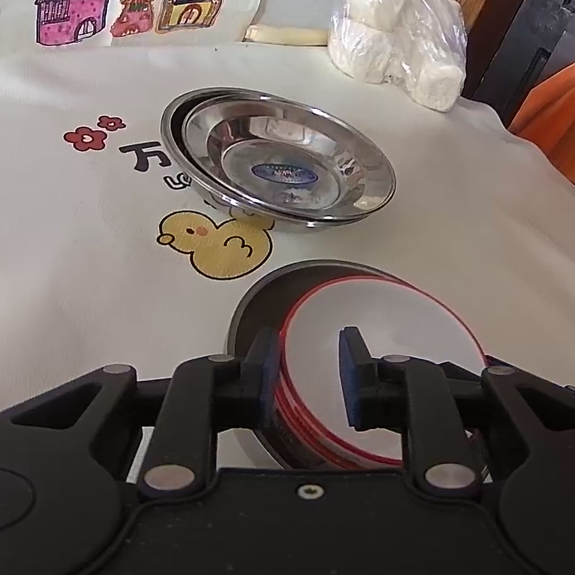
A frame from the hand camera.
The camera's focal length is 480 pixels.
Question: Given the steel bowl at (x=264, y=154) and the cartoon duck at (x=228, y=249), return the one closer to the camera.
[A] the steel bowl
[B] the cartoon duck
Answer: [B]

Question: real length of the cartoon duck at (x=228, y=249)?
[A] 235 millimeters
[B] 69 millimeters
[C] 432 millimeters
[D] 127 millimeters
Answer: [B]

Question: need distance the cartoon duck at (x=228, y=249) to the white cloth at (x=36, y=275)
[A] 33 millimeters
[B] 61 millimeters
[C] 115 millimeters
Answer: [C]

